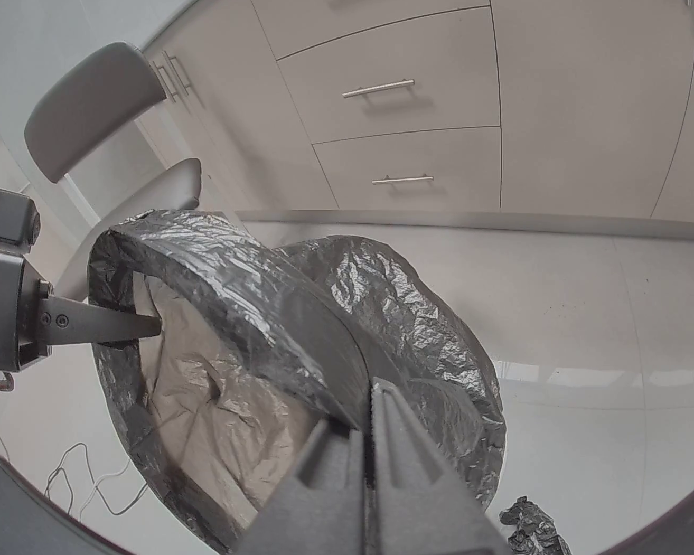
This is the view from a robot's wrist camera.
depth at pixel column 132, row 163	35 in
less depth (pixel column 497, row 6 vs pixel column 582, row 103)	Pixel column 497, row 6
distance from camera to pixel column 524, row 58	12 in
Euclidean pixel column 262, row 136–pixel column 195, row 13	15 in
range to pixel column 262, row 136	27 in
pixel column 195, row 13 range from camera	17 in
